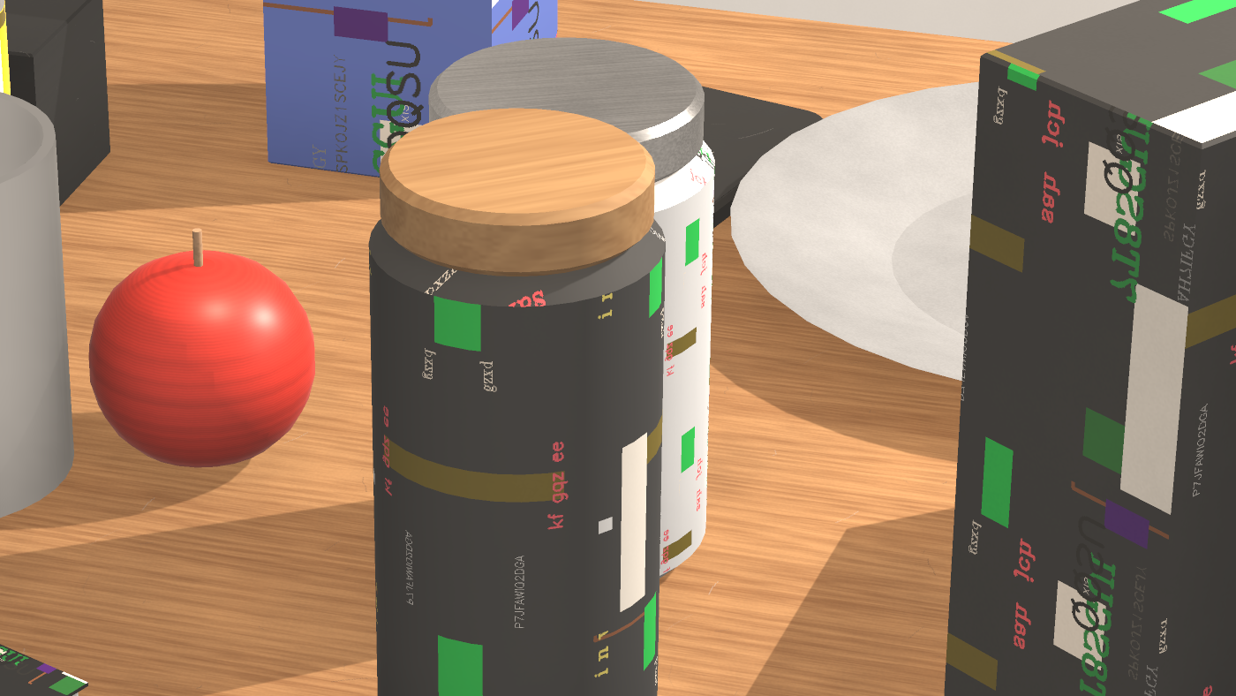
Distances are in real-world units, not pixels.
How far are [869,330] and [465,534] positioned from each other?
25.5 cm

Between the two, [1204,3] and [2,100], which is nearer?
[1204,3]

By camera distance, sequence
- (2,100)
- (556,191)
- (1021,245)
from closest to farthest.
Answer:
(1021,245) → (556,191) → (2,100)

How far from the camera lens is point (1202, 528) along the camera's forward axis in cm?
77.5

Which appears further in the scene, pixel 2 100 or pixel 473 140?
pixel 2 100

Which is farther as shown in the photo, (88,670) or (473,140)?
(88,670)

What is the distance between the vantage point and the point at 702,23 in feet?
4.408

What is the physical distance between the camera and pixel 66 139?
1.201 metres

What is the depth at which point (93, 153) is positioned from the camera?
4.019 ft

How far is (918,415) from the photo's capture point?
42.83 inches

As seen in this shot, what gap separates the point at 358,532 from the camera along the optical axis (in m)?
1.026

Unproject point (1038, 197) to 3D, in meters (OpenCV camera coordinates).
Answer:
(0.082, -0.030, 0.769)

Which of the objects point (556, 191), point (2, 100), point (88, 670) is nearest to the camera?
point (556, 191)

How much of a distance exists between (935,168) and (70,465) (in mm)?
307

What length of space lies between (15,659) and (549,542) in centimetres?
14.5

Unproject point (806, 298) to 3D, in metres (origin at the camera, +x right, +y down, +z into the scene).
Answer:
(0.054, -0.014, 1.117)

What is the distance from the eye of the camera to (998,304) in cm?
78.7

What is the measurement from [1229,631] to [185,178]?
20.22 inches

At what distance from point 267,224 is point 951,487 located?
25.4 cm

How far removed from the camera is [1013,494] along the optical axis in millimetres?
800

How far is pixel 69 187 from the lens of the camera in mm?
1209

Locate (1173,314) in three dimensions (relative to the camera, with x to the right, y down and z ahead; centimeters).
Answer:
(10.6, -0.6, 75.0)

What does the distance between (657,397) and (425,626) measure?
2.92 inches
